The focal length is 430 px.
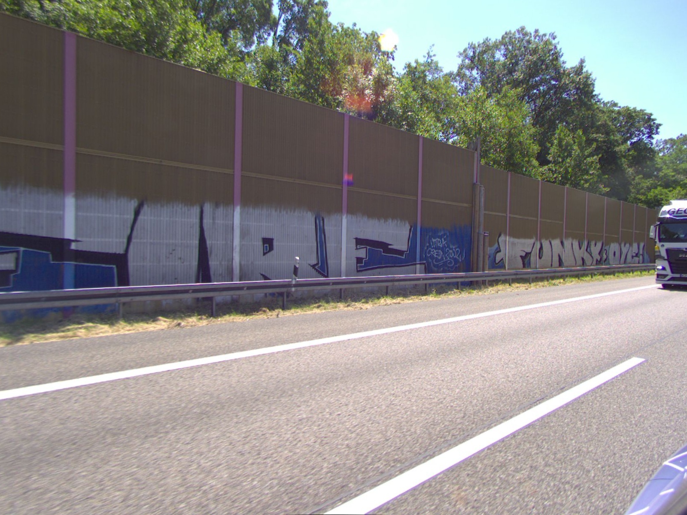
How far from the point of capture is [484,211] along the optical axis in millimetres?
19655

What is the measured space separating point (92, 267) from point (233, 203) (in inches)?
150

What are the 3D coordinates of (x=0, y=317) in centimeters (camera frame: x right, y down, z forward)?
(-690, 117, 848)

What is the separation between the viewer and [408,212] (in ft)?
54.5

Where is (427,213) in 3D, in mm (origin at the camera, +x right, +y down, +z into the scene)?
(3399, -1718, 17392)

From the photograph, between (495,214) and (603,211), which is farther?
(603,211)

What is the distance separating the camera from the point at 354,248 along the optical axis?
1480cm

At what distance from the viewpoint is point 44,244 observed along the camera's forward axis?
8.95 meters

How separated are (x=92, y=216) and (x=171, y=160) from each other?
2224 millimetres

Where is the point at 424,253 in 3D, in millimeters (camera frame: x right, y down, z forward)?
(3276, -169, 17369)

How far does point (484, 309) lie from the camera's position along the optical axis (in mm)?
11245

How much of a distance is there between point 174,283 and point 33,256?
302 centimetres

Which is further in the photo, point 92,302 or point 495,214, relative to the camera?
point 495,214

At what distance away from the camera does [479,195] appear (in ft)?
63.7

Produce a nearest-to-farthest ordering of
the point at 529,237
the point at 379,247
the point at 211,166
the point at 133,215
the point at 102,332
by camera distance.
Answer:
the point at 102,332
the point at 133,215
the point at 211,166
the point at 379,247
the point at 529,237

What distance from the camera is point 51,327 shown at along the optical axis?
27.4 ft

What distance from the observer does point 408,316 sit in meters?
9.93

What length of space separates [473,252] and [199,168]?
13.1 metres

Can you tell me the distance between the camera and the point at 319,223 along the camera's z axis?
539 inches

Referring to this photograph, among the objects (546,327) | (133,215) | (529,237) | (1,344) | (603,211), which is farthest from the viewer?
(603,211)

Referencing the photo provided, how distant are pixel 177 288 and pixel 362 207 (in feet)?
25.3

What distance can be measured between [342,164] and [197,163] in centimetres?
504
